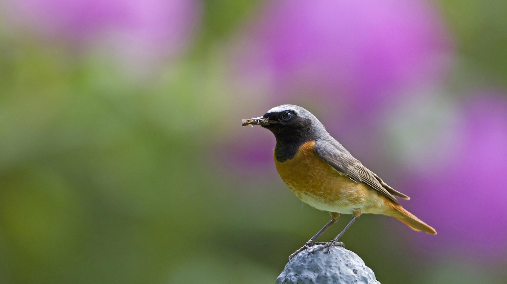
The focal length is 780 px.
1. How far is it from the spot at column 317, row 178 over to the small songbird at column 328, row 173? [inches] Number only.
0.3
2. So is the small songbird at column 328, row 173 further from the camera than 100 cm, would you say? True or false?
False
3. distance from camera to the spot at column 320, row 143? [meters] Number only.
0.489
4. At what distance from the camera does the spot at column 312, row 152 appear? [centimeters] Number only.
48.8
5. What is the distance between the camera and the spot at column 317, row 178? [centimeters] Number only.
49.1
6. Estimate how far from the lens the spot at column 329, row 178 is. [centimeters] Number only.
49.5
